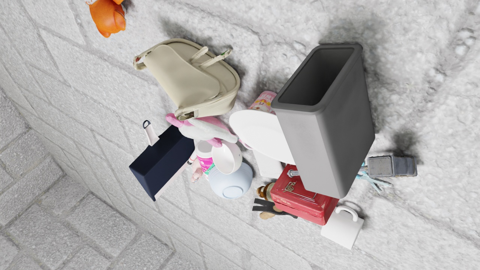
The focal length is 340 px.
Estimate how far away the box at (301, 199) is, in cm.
92.1
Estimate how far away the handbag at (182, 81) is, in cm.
81.8
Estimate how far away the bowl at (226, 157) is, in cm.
104.9
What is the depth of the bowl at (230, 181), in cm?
112.4
